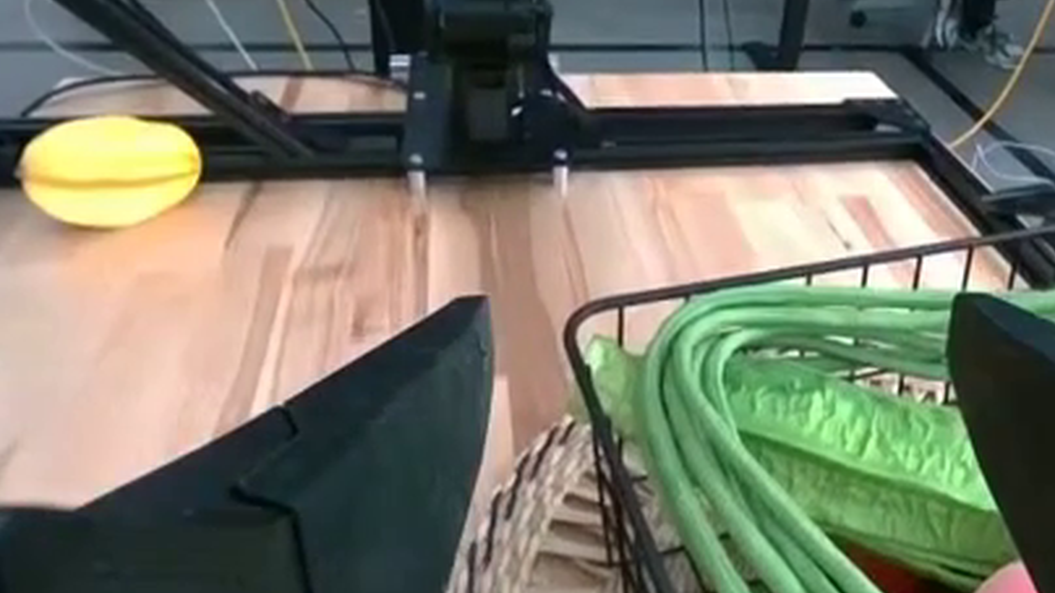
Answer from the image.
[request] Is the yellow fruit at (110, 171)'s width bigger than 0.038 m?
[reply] yes
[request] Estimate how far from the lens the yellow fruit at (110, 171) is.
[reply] Estimated at 52.1 cm.
